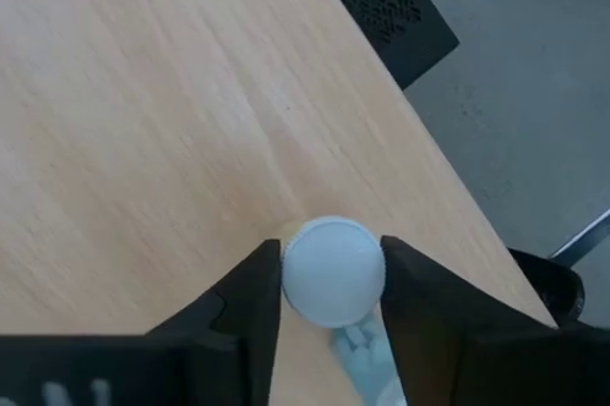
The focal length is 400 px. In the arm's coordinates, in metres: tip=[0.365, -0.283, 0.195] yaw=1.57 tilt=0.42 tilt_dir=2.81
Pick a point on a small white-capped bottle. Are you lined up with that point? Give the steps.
Small white-capped bottle: pixel (333, 270)
Spot straight below the gripper: (324, 257)
Offset right in the picture ~ -0.002 m
Offset up in the picture ~ -0.001 m
Picture right, in the arm's axes = (cos(yaw), sin(yaw)) = (cos(1.57), sin(1.57)) = (0.001, 1.000)
Picture up, in the arm's axes = (-sin(yaw), cos(yaw)) = (-1.000, 0.001)
Move = offset right * picture right + offset up * picture up = -0.002 * (0.001, 1.000) + (-0.001) * (-1.000, 0.001) = (0.001, -0.002) m
New position = tip + move = (0.365, -0.283) + (0.001, -0.002) = (0.366, -0.285) m
Length of the move = sqrt(0.001**2 + (-0.002)**2) = 0.002 m
Lined up (within 0.02 m)? 0.002 < 0.02, so yes
